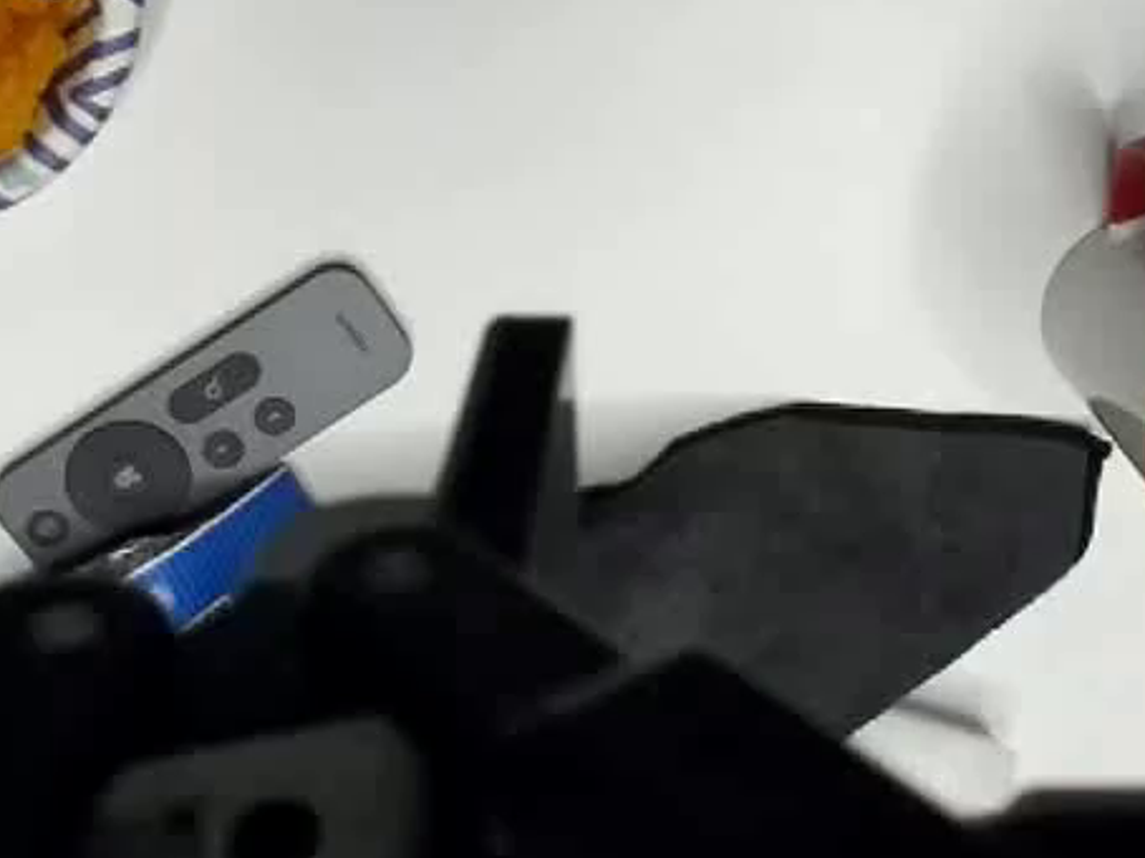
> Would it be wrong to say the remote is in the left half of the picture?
no
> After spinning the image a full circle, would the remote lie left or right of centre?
left
